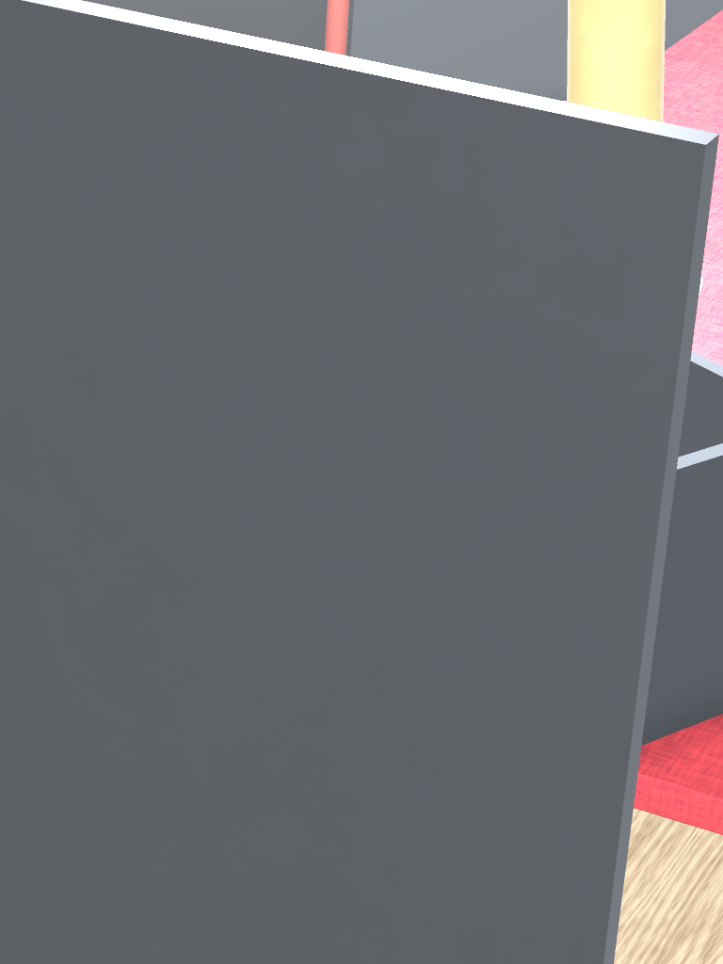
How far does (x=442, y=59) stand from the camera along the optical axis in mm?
5701

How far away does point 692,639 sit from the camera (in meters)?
2.013

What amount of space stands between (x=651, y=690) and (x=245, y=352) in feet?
1.878

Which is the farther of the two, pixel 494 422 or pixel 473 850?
pixel 473 850

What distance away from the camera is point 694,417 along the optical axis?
6.921ft

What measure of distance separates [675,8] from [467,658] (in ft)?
14.299

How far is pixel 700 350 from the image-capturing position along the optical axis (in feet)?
8.813

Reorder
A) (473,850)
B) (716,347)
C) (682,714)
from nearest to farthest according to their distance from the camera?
1. (473,850)
2. (682,714)
3. (716,347)

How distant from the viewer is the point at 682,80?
11.295 feet

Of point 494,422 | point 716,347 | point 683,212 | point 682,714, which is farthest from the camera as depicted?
point 716,347

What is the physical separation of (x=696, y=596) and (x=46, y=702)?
0.517m

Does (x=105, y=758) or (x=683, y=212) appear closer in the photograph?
(x=683, y=212)

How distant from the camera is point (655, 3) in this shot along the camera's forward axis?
7.859 ft

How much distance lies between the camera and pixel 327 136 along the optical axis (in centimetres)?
147.8

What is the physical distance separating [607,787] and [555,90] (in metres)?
4.342

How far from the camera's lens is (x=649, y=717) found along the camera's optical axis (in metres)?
2.016

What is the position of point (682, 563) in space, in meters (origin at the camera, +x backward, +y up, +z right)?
(-1.972, -0.057, 0.224)

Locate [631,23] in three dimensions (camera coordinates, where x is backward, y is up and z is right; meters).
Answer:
(-2.388, 0.388, 0.228)

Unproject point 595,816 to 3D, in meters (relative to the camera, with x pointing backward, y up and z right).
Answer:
(-1.565, -0.185, 0.130)

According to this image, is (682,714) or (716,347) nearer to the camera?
(682,714)

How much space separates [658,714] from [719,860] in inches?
51.65

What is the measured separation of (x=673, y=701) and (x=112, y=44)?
73.8cm

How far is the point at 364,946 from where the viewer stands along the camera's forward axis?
1.673 metres
